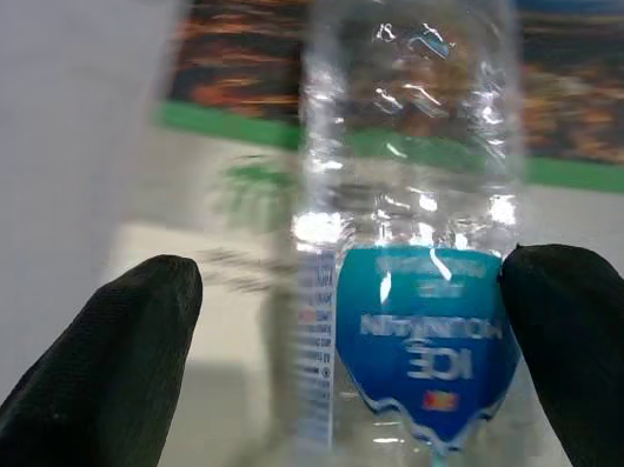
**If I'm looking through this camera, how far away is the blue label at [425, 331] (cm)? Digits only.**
8.9

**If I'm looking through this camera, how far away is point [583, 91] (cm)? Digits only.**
12.0

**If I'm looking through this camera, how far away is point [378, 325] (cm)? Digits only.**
9.1

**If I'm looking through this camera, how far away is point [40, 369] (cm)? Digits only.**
6.1

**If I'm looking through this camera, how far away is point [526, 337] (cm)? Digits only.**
8.7

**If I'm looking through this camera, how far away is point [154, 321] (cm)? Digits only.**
7.5

